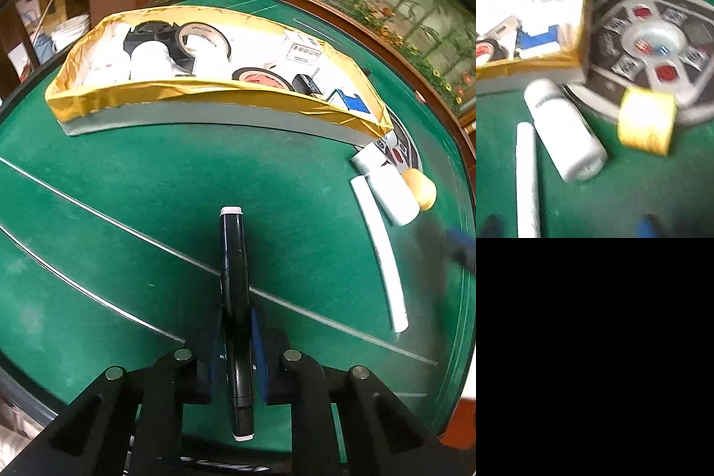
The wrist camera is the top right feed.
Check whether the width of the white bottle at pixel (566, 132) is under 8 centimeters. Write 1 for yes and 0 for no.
1
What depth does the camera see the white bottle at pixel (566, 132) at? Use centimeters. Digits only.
17.0
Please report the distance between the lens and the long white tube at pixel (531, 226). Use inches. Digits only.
6.7
